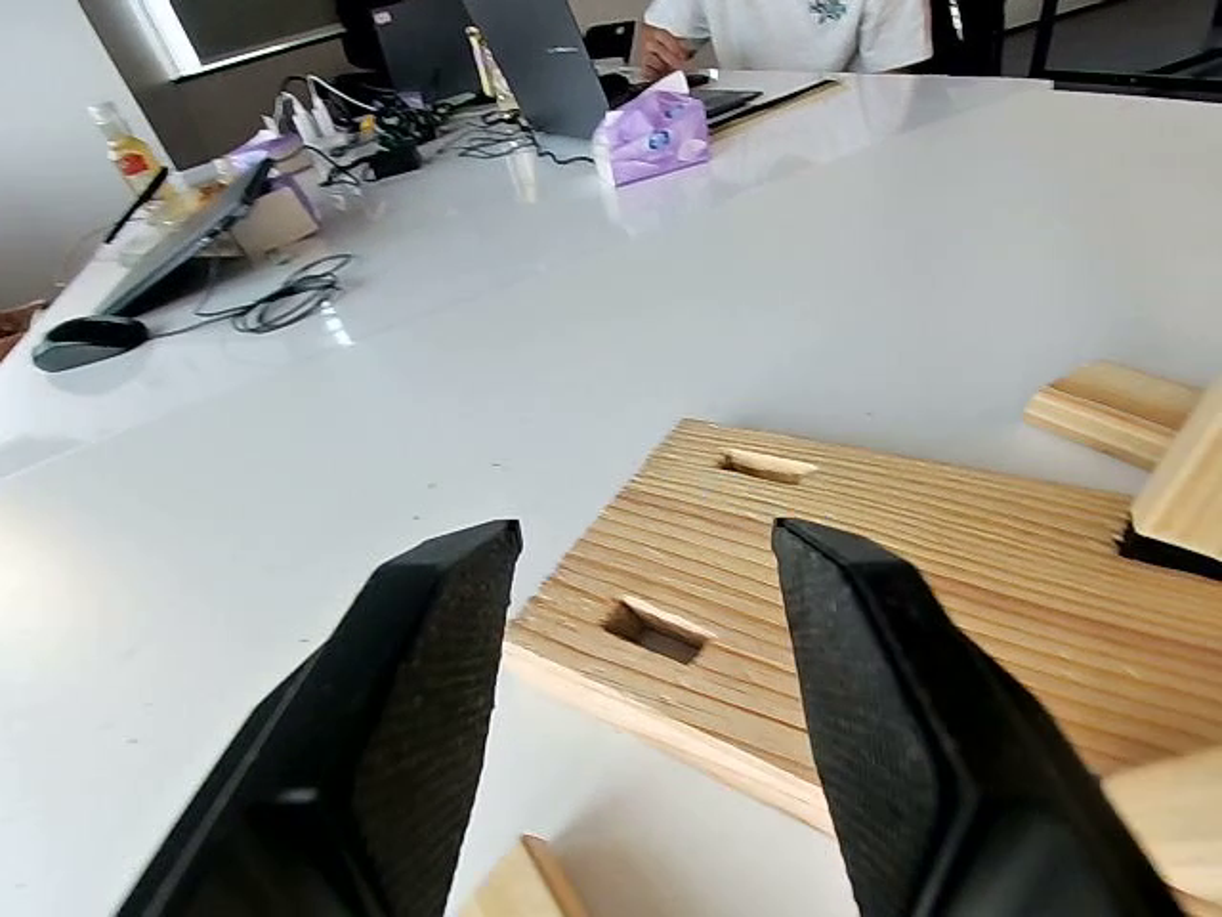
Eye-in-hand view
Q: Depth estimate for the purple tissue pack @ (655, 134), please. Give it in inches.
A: ~24.5 in.
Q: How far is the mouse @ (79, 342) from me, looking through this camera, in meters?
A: ~0.572 m.
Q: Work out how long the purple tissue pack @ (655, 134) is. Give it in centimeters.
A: ~12.8 cm.
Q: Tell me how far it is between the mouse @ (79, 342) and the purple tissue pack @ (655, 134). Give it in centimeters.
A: ~62.3 cm.
